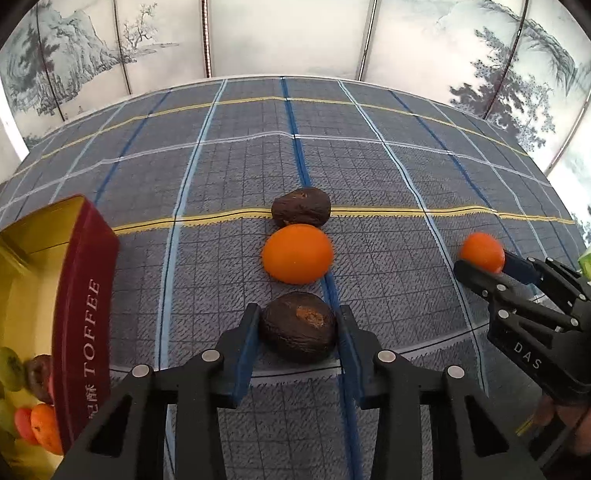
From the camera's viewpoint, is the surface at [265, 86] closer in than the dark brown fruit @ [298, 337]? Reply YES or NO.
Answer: NO.
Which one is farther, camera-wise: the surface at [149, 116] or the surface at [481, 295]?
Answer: The surface at [149, 116].
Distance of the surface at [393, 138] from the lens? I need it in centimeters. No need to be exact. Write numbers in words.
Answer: Twenty-six centimetres.
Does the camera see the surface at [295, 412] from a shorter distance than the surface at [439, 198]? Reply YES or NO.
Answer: YES.
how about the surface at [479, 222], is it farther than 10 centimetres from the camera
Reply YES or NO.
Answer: YES.
